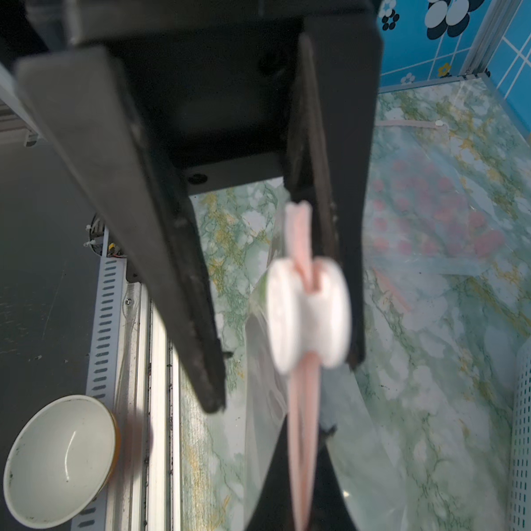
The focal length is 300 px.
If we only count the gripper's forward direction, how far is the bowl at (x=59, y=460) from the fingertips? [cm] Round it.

16 centimetres

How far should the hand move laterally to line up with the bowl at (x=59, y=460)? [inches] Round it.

left by 11 inches

